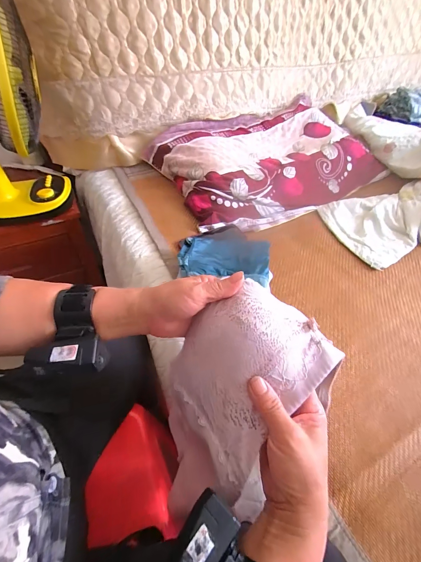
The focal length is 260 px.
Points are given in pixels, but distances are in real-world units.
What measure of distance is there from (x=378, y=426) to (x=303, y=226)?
0.466 metres

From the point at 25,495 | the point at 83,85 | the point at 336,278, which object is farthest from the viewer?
the point at 83,85

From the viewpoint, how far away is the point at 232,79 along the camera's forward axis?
0.829 meters

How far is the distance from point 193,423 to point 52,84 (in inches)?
35.74

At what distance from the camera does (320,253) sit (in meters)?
0.611

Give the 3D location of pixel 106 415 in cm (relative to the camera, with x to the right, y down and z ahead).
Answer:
(-16.3, 21.0, 41.1)

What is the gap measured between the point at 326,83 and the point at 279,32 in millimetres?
270

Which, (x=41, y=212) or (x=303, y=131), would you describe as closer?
(x=41, y=212)

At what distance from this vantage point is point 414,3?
988mm

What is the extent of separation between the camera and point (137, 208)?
695 mm

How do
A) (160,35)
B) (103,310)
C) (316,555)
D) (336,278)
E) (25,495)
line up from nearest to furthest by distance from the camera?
(25,495)
(316,555)
(103,310)
(336,278)
(160,35)

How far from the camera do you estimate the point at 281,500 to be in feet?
0.700

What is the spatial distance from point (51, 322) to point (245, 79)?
936mm

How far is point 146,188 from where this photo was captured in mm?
767

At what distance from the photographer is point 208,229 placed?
66.0 centimetres

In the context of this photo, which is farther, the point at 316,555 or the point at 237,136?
the point at 237,136

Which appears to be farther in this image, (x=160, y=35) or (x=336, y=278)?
(x=160, y=35)

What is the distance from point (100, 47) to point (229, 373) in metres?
0.844

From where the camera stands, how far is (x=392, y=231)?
641 mm

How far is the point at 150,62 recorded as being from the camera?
2.362ft

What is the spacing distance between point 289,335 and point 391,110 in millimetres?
1288

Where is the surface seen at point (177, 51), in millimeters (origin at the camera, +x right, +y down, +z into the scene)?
(-91, -626, 717)

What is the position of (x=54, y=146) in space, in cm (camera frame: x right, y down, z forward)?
(-48.5, -41.9, 81.6)
